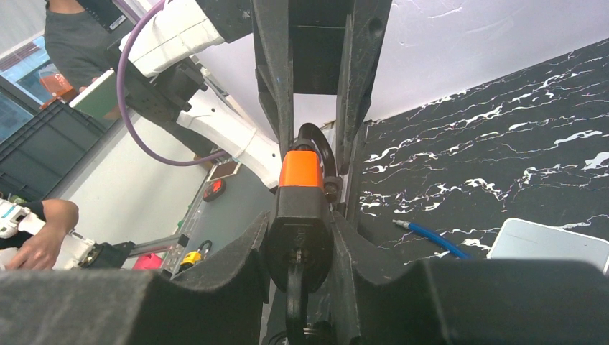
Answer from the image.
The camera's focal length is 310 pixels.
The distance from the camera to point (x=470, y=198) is 473 millimeters.
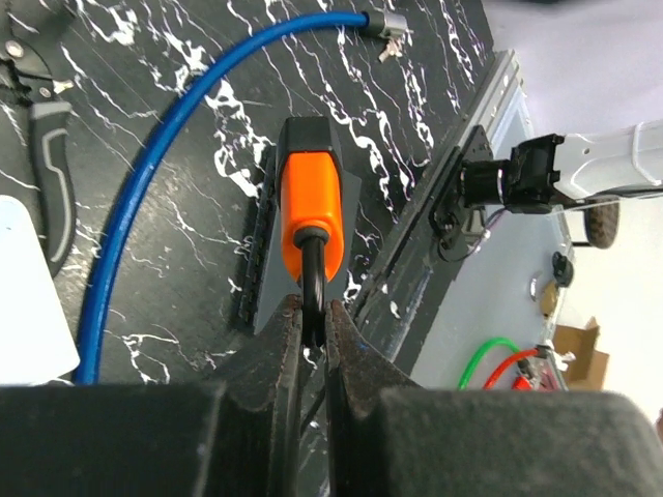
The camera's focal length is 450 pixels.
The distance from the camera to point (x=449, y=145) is 619 millimeters.
